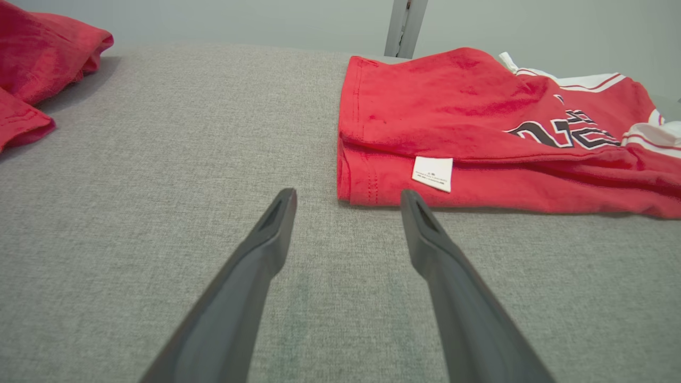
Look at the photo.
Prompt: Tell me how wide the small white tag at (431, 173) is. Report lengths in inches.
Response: 1.0 inches

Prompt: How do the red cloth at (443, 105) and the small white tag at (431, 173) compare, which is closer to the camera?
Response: The small white tag

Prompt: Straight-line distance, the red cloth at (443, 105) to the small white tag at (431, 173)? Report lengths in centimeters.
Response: 11.2 centimeters

